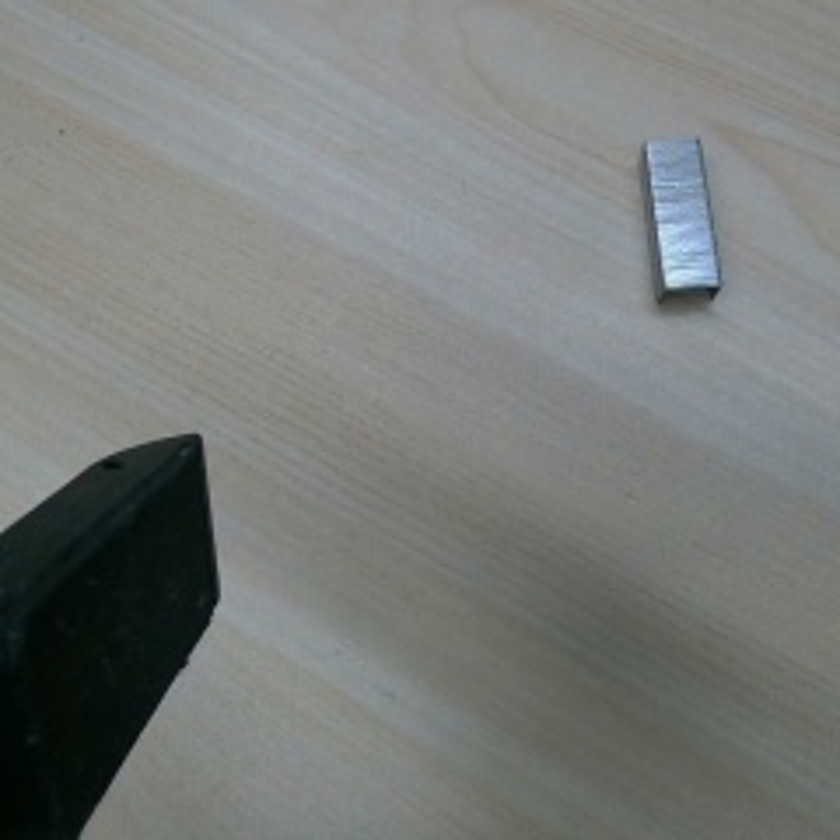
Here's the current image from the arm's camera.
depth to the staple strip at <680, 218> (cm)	16
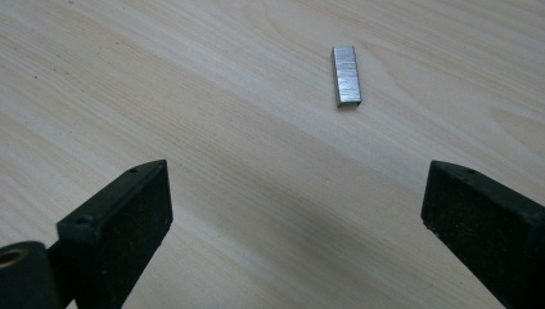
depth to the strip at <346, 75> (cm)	16
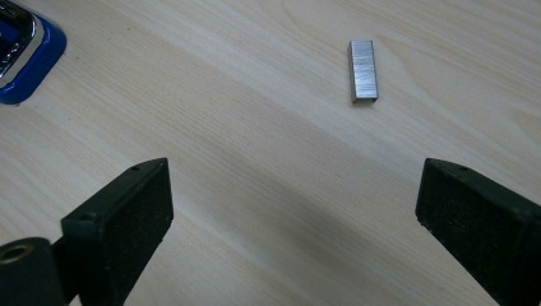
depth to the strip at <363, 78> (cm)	15
